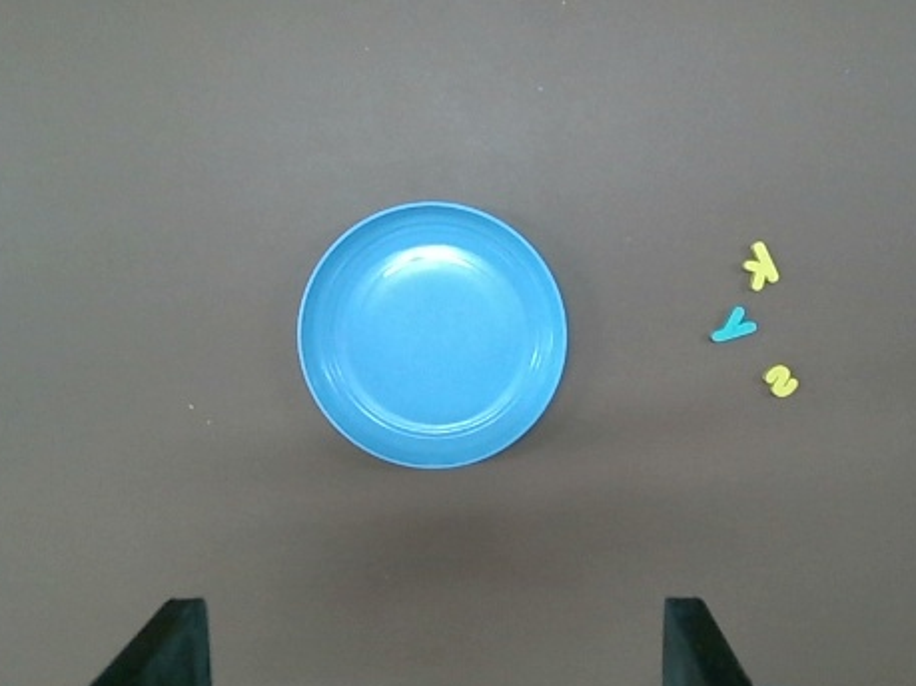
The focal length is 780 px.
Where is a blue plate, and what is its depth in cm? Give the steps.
Pixel: (434, 334)
Endpoints: (298, 336), (565, 336)
Apparent size = 565 - 298 = 267 px
Physical size ≈ 19.7 cm
Distance = focal length × physical size / apparent size = 780 × 19.7 / 267 = 57.6 cm
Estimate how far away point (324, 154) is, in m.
0.580
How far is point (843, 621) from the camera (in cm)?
61.3
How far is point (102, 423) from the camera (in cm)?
59.6
